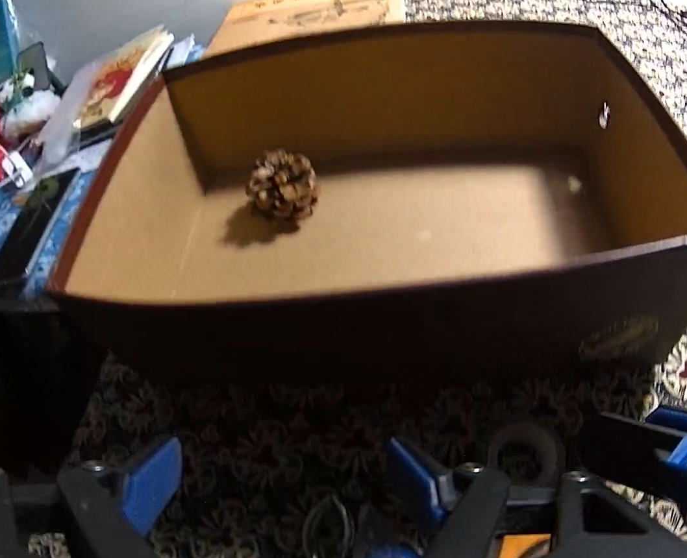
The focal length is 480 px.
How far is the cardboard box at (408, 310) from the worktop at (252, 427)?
approx 12.7 cm
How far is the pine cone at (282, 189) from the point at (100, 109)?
approx 36.1 cm
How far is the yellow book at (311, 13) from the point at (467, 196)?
approx 38.1 cm
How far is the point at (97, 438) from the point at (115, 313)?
approx 12.3 cm
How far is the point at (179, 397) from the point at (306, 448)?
approx 8.6 cm
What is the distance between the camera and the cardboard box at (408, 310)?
Roughly 17.4 cm from the viewpoint.
